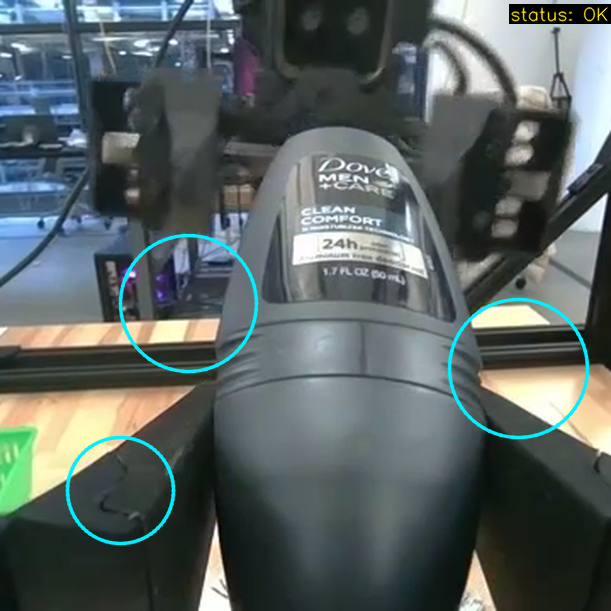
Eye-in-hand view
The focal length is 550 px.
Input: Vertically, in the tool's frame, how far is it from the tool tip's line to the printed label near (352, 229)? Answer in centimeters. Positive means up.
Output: 3.6
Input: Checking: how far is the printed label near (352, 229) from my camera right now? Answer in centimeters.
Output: 9.7
